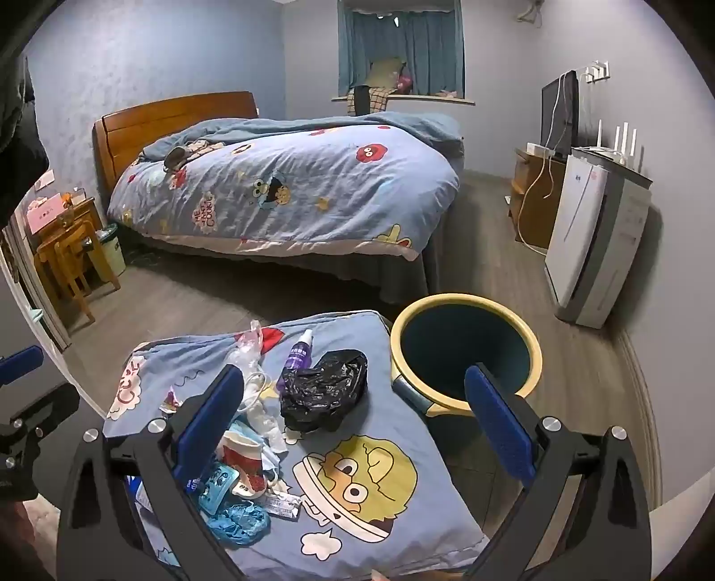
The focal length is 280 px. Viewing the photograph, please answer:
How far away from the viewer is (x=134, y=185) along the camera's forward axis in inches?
43.91

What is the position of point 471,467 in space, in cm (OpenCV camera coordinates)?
(24.8, 36.8, 45.6)

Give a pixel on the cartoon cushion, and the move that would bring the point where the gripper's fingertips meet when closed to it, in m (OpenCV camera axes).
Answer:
(358, 469), offset (0.004, 0.177, 0.153)

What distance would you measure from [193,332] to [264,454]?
694 mm

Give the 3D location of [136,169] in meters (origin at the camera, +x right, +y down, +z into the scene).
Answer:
(-1.350, -0.767, 1.179)

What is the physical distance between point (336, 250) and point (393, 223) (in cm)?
16.4

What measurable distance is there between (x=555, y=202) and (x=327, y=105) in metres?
2.858

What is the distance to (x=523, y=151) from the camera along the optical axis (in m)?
1.164

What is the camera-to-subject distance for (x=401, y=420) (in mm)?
333

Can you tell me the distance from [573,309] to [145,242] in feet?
7.068

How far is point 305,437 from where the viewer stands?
0.321 meters

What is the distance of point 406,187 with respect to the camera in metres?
0.510

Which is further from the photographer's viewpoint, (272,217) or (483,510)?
(272,217)

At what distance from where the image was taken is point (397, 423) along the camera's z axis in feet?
1.084

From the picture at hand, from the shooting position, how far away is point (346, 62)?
239.6 centimetres

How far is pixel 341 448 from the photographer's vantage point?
1.007ft

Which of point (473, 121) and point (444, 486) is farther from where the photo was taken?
point (473, 121)

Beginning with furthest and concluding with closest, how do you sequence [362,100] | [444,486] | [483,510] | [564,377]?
[362,100], [564,377], [483,510], [444,486]
